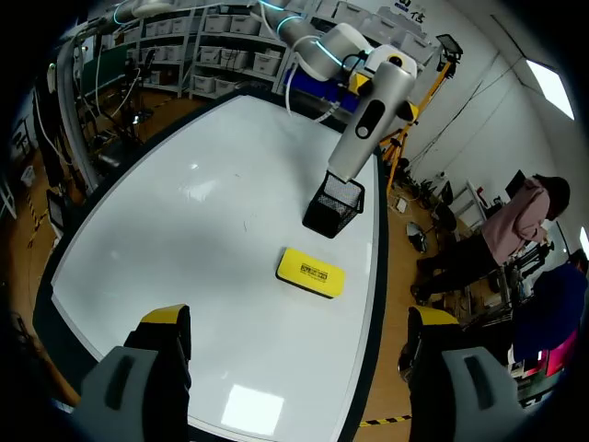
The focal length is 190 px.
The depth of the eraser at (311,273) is 11.9 inches.
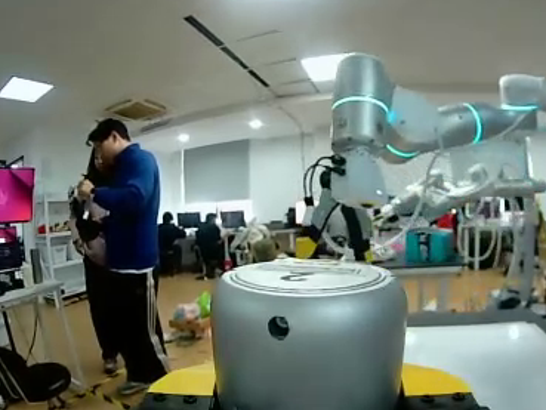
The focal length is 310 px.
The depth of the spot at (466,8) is 70.7 inches.
